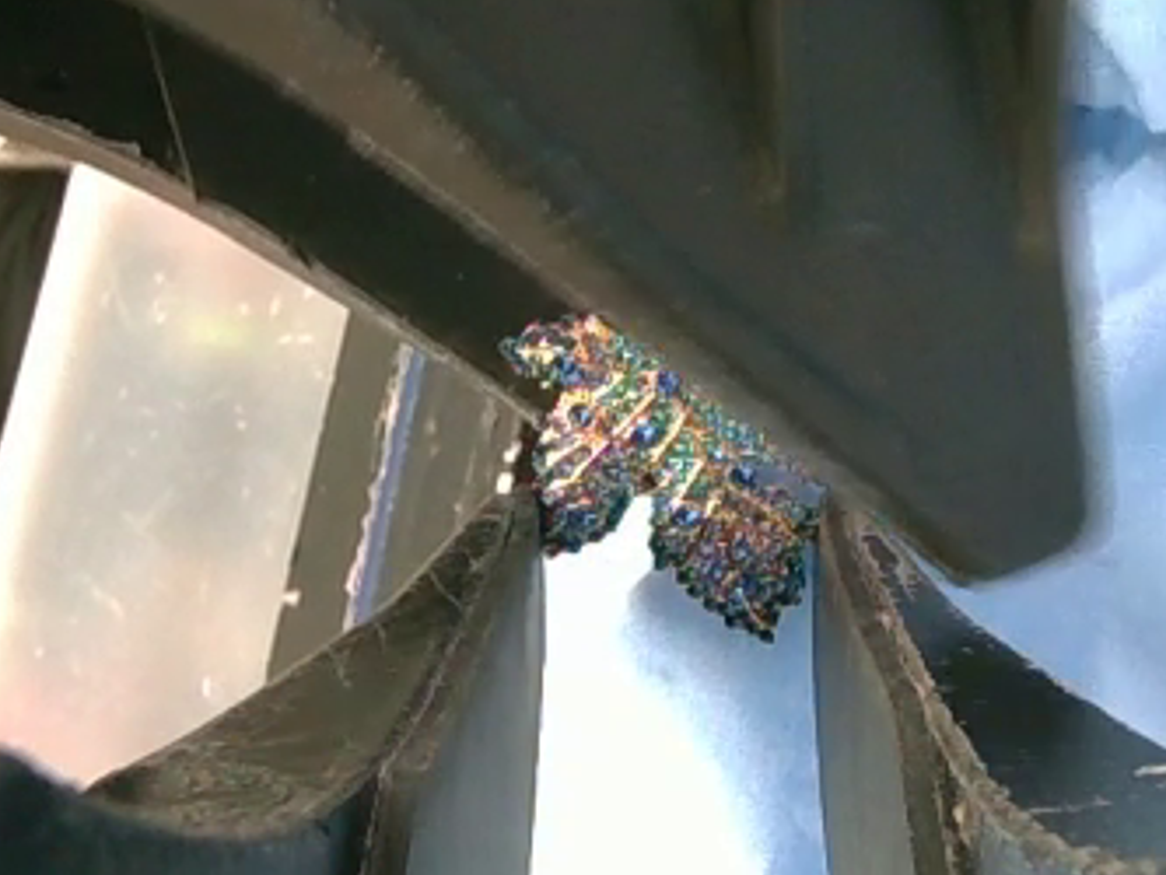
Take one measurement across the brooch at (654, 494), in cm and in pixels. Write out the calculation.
Real size ~ 3.3 cm
Edge pixels: (546, 413), (795, 600)
Size in pixels = sqrt((795 - 546)**2 + (600 - 413)**2) = 311 px
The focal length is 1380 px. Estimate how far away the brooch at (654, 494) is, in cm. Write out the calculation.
Depth = focal length * real size / size in pixels = 1380 * 3.3 / 311 = 14.6 cm
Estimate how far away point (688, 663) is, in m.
0.230
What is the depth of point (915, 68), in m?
0.095
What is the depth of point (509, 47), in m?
0.080
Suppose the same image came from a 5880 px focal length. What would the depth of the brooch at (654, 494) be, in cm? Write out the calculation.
Depth = focal length * real size / size in pixels = 5880 * 3.3 / 311 = 62.4 cm
